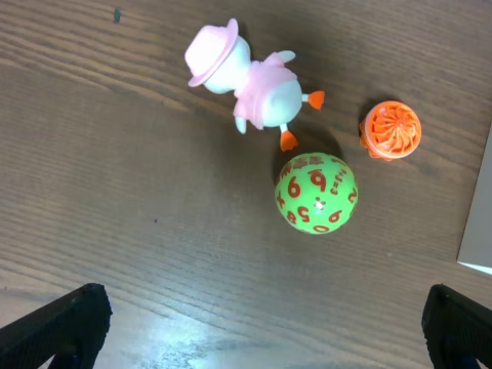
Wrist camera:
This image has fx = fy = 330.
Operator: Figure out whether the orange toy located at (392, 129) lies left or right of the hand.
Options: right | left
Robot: right
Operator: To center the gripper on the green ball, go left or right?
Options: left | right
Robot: right
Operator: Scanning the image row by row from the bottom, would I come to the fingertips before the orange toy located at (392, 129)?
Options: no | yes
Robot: yes
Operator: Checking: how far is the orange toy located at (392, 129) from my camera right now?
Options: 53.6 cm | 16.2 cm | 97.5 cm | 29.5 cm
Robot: 29.5 cm
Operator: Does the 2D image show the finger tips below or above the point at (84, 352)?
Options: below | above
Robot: above
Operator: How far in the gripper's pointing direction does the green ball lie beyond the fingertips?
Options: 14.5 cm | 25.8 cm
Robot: 14.5 cm
